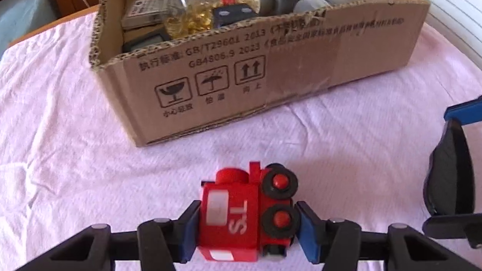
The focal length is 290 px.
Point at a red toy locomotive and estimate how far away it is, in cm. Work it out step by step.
Location: (248, 216)
Edges: (200, 211), (297, 211)
Span in the image = 297 - 200 = 97 px
True span ≈ 4.6 cm
Distance = focal length * true span / span in the image = 290 * 4.6 / 97 = 13.8 cm
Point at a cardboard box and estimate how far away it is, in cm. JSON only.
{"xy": [214, 77], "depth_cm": 16.5}
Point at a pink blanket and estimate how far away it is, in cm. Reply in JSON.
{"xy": [54, 166], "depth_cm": 18.0}
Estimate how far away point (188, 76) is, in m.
0.157
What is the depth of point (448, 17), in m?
0.422
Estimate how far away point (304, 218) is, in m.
0.122
